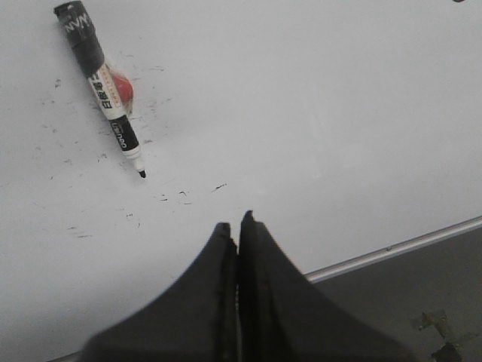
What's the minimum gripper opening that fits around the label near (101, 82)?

about 1.6cm

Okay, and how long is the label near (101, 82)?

about 3.6cm

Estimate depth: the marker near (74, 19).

about 24.5cm

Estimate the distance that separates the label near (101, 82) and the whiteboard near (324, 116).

about 19.6cm

